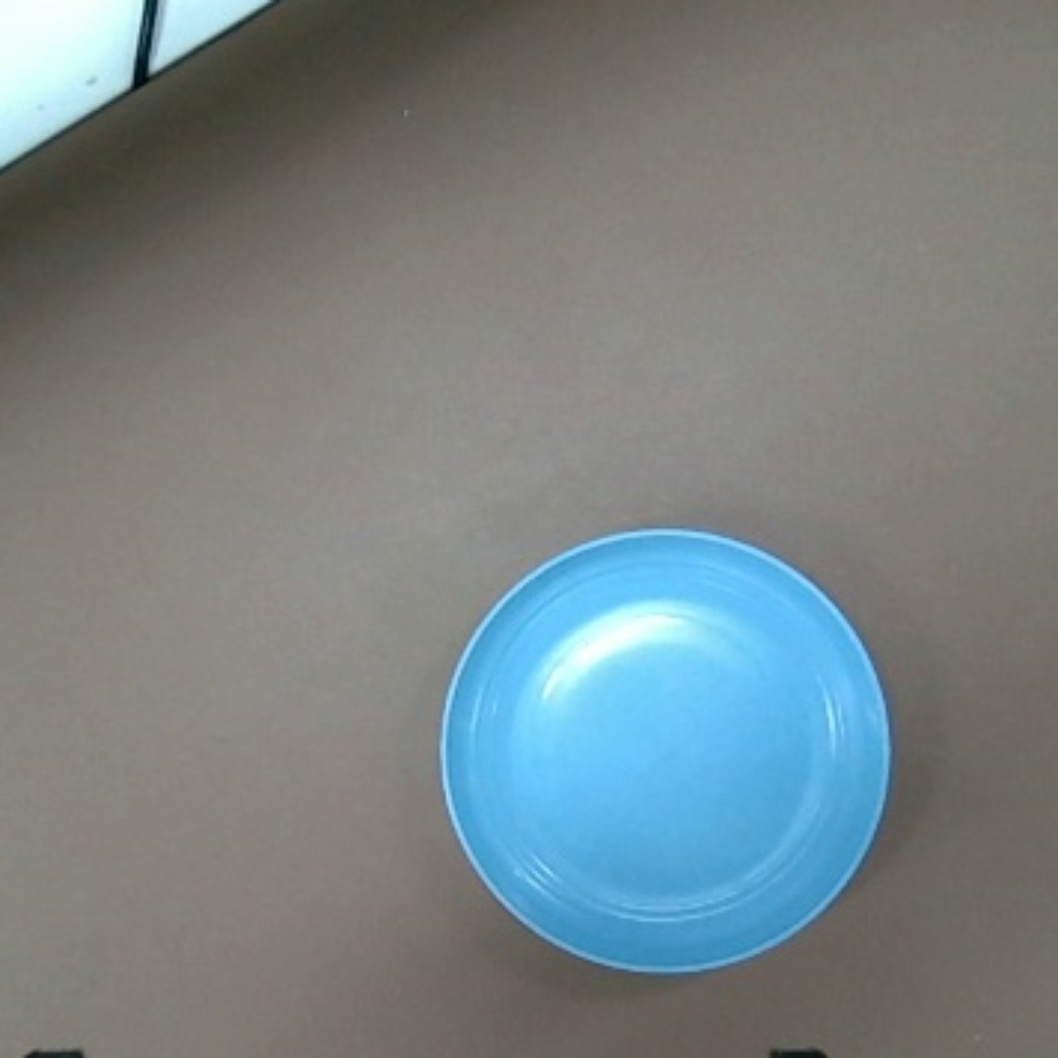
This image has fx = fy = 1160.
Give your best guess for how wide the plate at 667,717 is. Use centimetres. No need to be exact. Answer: Around 20 cm, I'd say.
